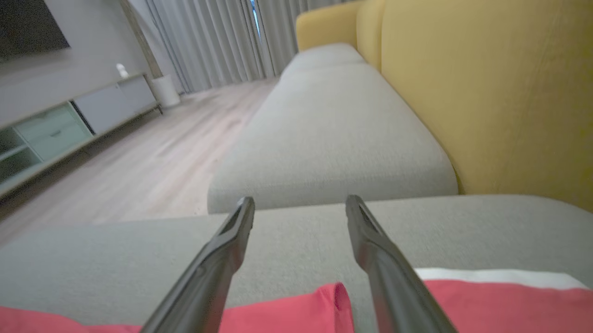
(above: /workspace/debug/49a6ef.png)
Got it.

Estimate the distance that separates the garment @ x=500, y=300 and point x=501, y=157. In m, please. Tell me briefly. Best guess: 0.315 m.
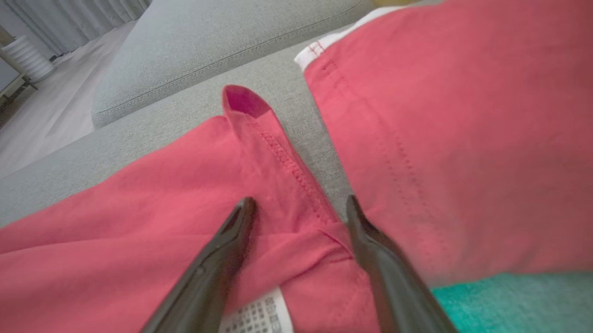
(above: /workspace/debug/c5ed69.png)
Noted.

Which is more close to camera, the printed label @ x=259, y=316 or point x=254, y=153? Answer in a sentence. It's the printed label @ x=259, y=316.
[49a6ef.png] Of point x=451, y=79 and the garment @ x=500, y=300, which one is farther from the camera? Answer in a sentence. Point x=451, y=79 is deeper.
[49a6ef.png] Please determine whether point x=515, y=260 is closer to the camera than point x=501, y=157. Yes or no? yes
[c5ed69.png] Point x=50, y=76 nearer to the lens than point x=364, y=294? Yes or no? no
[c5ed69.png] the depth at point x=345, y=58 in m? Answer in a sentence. Point x=345, y=58 sits about 0.117 m away.
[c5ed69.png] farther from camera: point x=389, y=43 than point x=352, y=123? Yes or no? yes
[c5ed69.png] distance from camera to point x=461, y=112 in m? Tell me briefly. Maybe 0.069 m.
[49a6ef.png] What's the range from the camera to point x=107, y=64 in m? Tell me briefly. 2.371 m or so.
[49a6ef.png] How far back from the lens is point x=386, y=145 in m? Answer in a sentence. The camera is 0.482 m from point x=386, y=145.
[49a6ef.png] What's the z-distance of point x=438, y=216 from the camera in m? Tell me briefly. 0.296 m.
